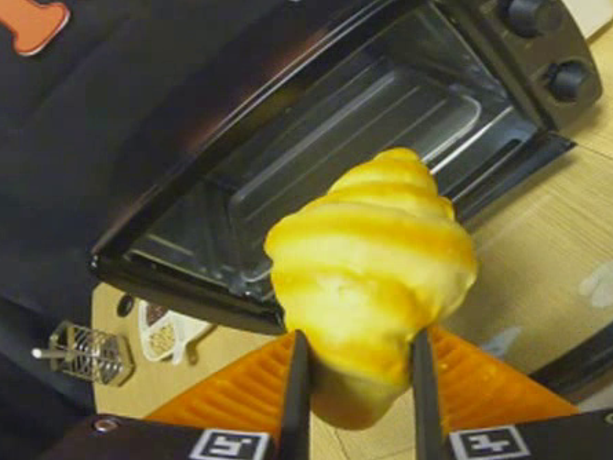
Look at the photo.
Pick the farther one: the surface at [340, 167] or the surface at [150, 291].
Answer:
Of the two, the surface at [340, 167] and the surface at [150, 291], the farther is the surface at [340, 167].
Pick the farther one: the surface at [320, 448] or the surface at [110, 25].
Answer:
Of the two, the surface at [320, 448] and the surface at [110, 25], the farther is the surface at [110, 25].
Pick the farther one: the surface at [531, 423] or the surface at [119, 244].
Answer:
Of the two, the surface at [531, 423] and the surface at [119, 244], the farther is the surface at [119, 244].
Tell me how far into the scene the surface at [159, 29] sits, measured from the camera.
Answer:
The camera depth at the surface at [159, 29] is 715 millimetres.
